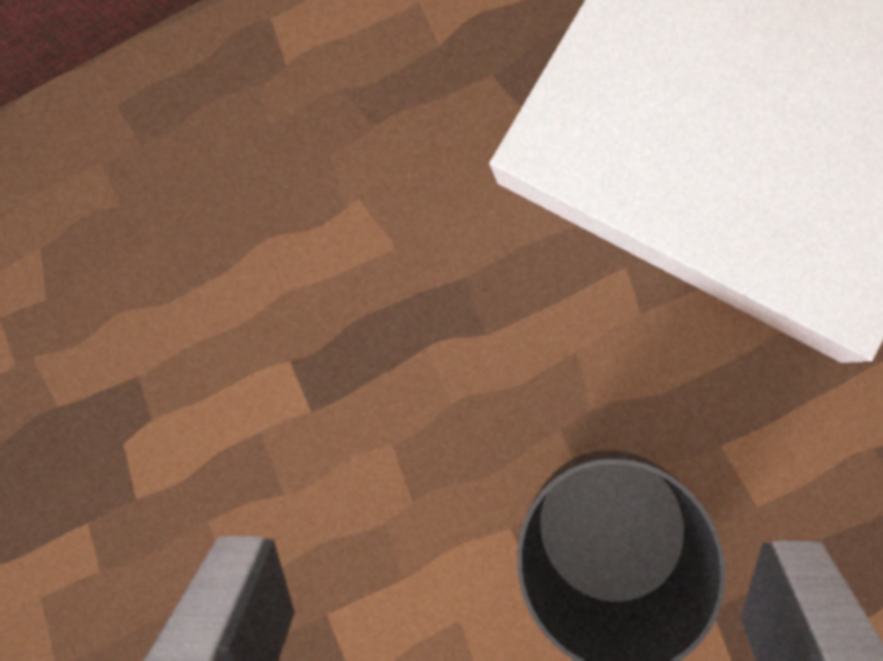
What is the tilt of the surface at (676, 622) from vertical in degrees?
2
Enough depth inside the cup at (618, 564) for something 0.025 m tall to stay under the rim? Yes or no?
Yes.
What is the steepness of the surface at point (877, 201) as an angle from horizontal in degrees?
0
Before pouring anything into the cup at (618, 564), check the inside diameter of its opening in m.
0.063
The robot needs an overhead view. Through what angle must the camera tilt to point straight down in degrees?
14
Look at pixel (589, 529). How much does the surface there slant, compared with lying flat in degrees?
0
